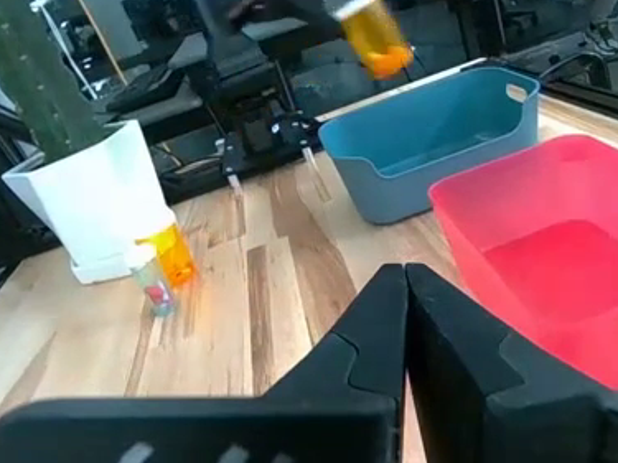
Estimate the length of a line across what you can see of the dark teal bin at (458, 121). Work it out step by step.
True span ≈ 18.9 cm
Edges: (341, 179), (537, 104)
Span in pixels = √((537 − 341)² + (179 − 104)²) = 210 px
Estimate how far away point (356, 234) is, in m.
0.51
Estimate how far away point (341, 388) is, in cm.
5.9
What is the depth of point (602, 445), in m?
0.04
